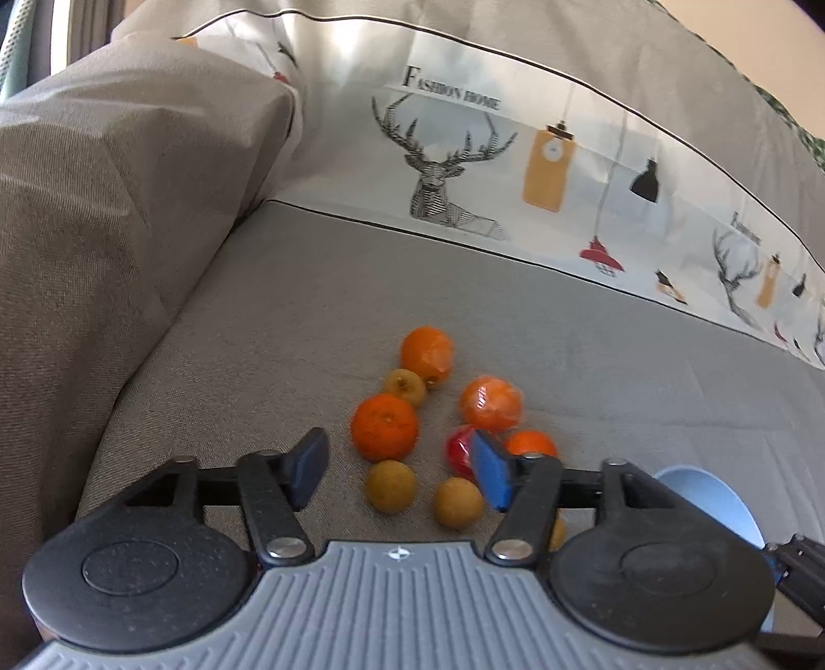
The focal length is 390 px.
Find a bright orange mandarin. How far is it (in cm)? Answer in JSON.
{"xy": [385, 422], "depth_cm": 19.9}
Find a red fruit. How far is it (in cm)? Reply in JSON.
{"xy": [457, 438], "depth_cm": 21.1}
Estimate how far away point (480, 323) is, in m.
0.32
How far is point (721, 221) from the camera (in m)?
0.48
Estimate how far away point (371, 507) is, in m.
0.19
